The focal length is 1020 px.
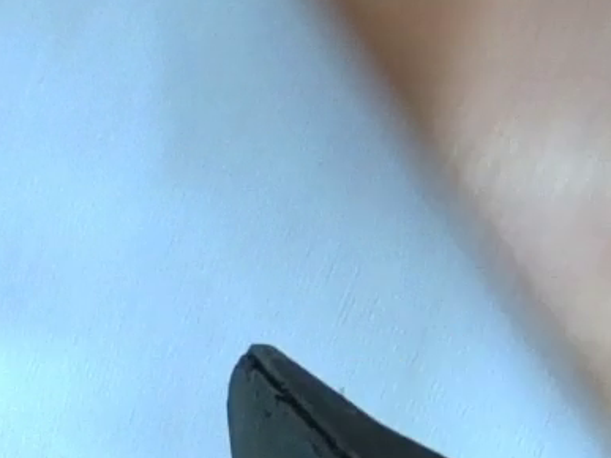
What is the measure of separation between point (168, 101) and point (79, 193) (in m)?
0.032

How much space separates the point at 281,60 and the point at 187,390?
0.086 metres

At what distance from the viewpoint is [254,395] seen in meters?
0.128

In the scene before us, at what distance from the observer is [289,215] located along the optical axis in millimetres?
243

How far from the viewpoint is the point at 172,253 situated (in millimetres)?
248

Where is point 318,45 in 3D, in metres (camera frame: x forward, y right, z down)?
(0.230, 0.001, -0.040)

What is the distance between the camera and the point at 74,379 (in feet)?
0.856

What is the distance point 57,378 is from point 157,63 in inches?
3.45

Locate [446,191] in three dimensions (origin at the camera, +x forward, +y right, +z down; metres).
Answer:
(0.238, 0.029, -0.008)

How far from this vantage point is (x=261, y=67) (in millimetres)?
232

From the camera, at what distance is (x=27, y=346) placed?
0.851 ft

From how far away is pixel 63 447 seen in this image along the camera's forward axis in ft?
0.878

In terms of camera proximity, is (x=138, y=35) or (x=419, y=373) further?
(x=419, y=373)

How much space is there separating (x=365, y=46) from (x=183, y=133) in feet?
0.145

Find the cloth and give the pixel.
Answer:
(79, 272)

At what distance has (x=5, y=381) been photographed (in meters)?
0.263
